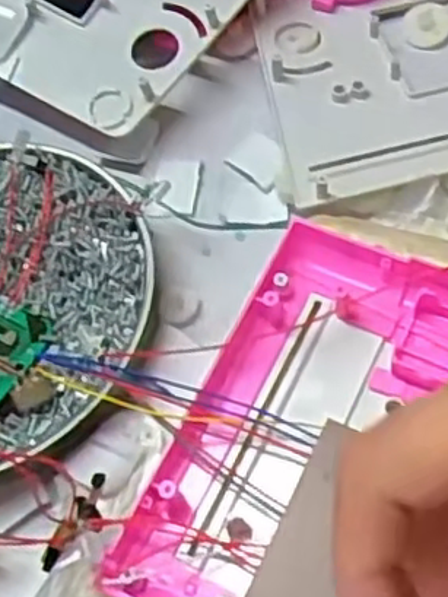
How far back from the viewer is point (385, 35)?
391 millimetres

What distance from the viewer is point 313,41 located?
1.280 ft

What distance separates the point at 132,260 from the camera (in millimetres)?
340

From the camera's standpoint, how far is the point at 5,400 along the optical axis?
32.1 centimetres

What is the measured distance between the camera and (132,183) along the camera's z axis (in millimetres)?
380

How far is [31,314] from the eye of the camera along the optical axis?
0.34 metres

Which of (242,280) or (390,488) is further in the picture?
(242,280)

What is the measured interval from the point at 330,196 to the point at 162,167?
3.14 inches

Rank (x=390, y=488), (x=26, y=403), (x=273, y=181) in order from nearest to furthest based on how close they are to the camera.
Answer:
1. (x=390, y=488)
2. (x=26, y=403)
3. (x=273, y=181)

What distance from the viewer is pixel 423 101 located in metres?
0.37

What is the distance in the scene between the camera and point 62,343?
1.095 ft

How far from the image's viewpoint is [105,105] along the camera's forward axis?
0.37 m

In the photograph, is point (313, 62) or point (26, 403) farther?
point (313, 62)

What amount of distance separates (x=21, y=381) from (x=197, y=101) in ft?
0.49

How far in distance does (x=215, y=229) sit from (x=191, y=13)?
10.1 cm

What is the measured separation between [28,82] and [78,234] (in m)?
0.08

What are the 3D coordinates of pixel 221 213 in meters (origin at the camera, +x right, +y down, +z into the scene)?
(-0.001, -0.035, 0.361)

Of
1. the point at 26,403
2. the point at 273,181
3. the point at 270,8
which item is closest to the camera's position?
the point at 26,403

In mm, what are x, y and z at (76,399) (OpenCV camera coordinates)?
(-52, 35, 325)

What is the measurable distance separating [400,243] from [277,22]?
0.507 feet

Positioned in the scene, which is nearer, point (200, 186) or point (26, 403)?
point (26, 403)

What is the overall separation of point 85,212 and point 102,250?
1.8cm

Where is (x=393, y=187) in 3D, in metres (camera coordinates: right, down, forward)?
(0.066, -0.043, 0.338)
